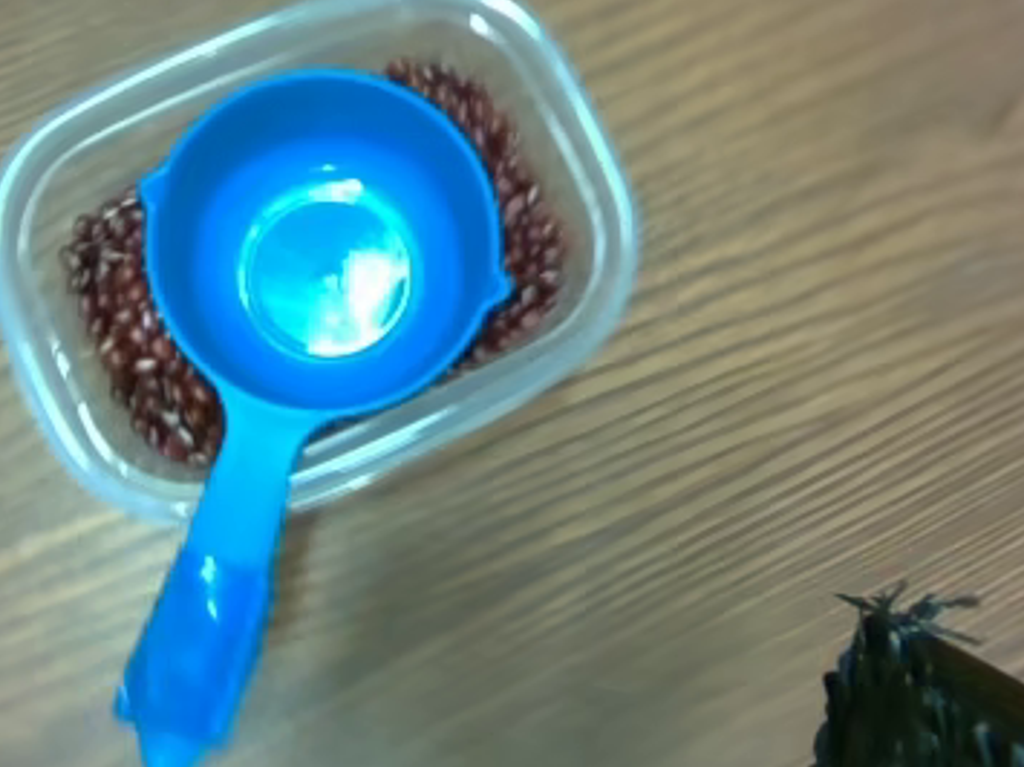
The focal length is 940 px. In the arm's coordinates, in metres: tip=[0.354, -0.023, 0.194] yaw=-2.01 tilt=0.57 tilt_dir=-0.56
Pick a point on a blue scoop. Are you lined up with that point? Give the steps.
Blue scoop: at (321, 200)
Spot straight below the gripper: (345, 525)
Error right in the picture ≈ -0.009 m
Error up in the picture ≈ 0.096 m
Picture right, in the arm's axes = (cos(yaw), sin(yaw)) = (cos(-2.01), sin(-2.01)) = (-0.425, -0.905)
Picture up, in the arm's axes = (-sin(yaw), cos(yaw)) = (0.905, -0.425)
Move = error right · picture right + error up · picture up = -0.009 · (-0.425, -0.905) + 0.096 · (0.905, -0.425) = (0.091, -0.033) m
Goal = tip + move = (0.354, -0.023) + (0.091, -0.033) = (0.445, -0.056) m
Distance to move = √(0.091² + (-0.033)²) = 0.097 m
Lined up (within 0.02 m)? 0.097 ≥ 0.02, so no
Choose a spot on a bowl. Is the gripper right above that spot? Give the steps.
Bowl: at (431, 12)
Spot straight below the gripper: (345, 525)
Error right in the picture ≈ 0.020 m
Error up in the picture ≈ 0.141 m
Picture right, in the arm's axes = (cos(yaw), sin(yaw)) = (cos(-2.01), sin(-2.01)) = (-0.425, -0.905)
Picture up, in the arm's axes = (-sin(yaw), cos(yaw)) = (0.905, -0.425)
Move = error right · picture right + error up · picture up = 0.020 · (-0.425, -0.905) + 0.141 · (0.905, -0.425) = (0.119, -0.078) m
Goal = tip + move = (0.354, -0.023) + (0.119, -0.078) = (0.473, -0.101) m
Distance to move = √(0.119² + (-0.078)²) = 0.142 m
Lined up (within 0.02 m)? 0.142 ≥ 0.02, so no
